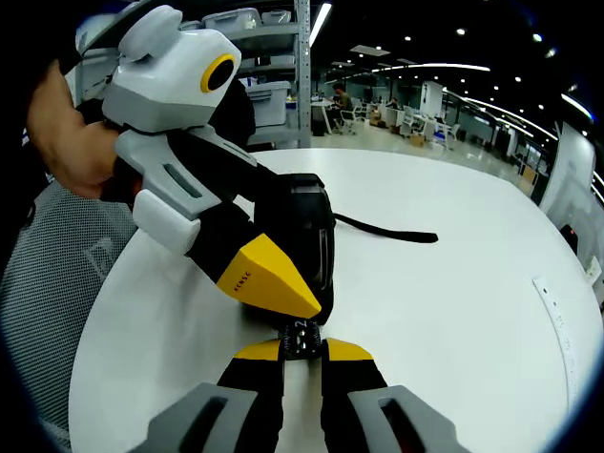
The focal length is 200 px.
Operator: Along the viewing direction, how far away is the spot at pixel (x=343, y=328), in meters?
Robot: Around 0.132 m.
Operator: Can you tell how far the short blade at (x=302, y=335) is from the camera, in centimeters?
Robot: Around 10.8 cm.
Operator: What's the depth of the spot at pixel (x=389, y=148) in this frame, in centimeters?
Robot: Around 299.4 cm.
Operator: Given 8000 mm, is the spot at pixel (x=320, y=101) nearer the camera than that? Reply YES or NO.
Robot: YES.
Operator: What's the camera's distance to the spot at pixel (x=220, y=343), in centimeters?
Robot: Around 12.0 cm.
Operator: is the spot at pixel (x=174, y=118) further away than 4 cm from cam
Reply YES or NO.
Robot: YES.
